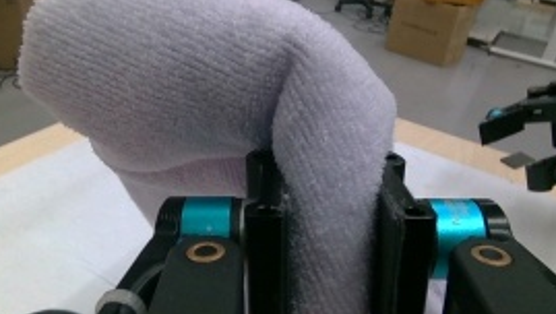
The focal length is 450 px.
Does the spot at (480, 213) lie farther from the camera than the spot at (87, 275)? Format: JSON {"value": false}
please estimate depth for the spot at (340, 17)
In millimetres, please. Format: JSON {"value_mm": 3401}
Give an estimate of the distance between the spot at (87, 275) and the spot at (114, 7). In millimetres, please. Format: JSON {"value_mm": 257}
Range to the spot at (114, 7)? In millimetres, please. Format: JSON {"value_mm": 86}
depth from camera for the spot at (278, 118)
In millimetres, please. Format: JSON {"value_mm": 86}
